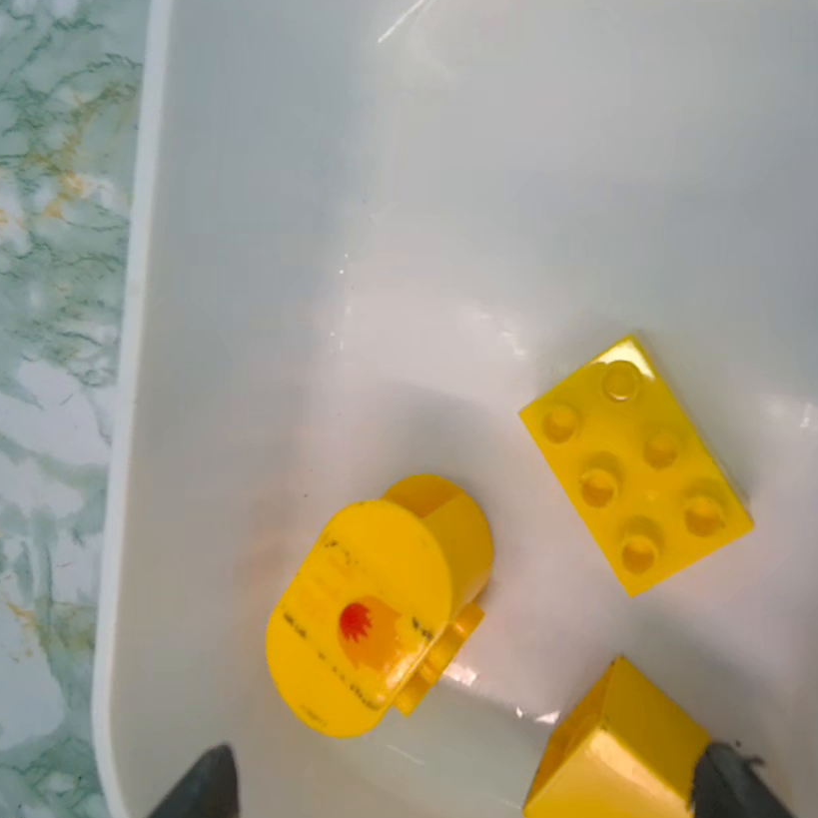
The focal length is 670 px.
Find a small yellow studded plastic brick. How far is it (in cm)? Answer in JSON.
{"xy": [651, 494], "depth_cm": 15.1}
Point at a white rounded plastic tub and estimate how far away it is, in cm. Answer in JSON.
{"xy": [758, 90], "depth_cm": 15.1}
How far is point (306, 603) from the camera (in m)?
0.173
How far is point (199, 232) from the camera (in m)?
0.150
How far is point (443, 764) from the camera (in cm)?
19.8
